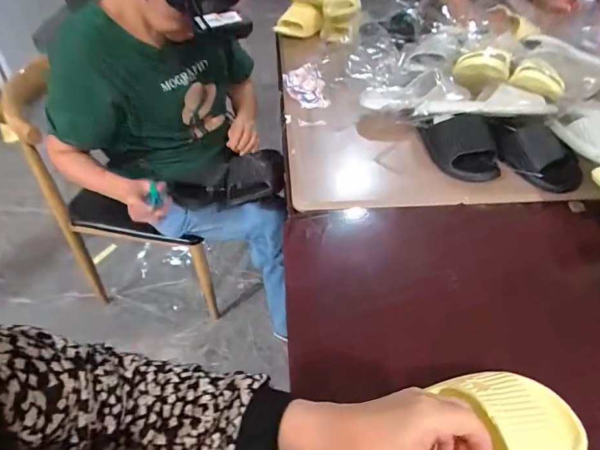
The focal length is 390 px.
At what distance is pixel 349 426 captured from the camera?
28.8cm

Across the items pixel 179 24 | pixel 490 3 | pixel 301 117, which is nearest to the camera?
pixel 179 24

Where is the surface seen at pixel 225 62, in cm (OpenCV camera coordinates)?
(-16.9, -37.2, 90.5)

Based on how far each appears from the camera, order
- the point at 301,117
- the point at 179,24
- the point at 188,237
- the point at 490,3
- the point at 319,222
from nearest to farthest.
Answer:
the point at 319,222
the point at 179,24
the point at 301,117
the point at 188,237
the point at 490,3

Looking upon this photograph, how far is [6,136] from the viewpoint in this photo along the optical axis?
213.4 centimetres

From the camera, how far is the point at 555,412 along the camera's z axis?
0.371 meters

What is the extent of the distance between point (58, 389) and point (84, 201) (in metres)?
0.963

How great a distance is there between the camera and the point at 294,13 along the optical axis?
3.992ft

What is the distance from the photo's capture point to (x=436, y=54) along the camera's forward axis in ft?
2.881

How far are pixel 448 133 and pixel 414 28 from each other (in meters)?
0.594

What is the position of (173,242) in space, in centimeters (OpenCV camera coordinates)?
(-34.8, 4.9, 110.2)

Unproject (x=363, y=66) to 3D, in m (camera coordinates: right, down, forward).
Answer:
(0.179, -0.440, 1.072)

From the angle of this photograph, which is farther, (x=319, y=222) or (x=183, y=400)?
(x=319, y=222)

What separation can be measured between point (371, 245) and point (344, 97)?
41.3 centimetres

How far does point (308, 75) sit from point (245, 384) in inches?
30.49

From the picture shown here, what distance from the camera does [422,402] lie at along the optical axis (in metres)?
0.287

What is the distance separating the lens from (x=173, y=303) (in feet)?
4.690

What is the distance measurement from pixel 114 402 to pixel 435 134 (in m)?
0.691

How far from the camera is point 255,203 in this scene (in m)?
0.904

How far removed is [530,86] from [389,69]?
44.0 cm

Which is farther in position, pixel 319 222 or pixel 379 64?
pixel 379 64

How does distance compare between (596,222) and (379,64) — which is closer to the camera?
(596,222)

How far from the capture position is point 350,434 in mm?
286
